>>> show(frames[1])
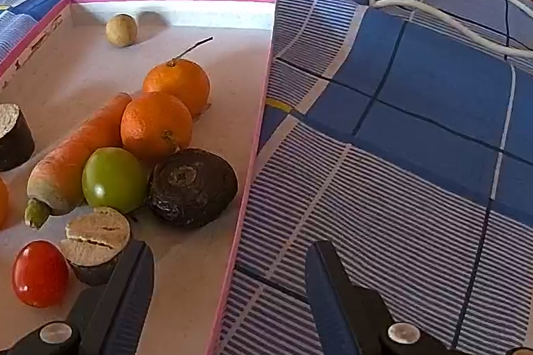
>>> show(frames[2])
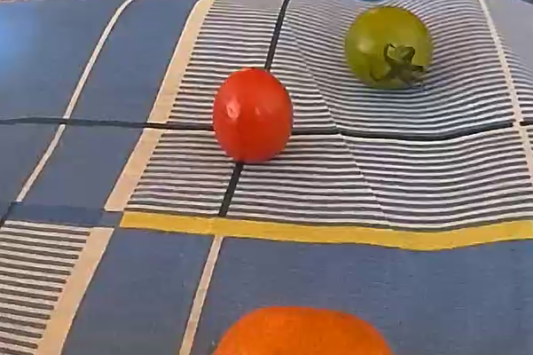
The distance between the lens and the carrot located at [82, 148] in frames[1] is 0.209m.
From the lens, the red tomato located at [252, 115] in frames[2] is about 0.163m away.
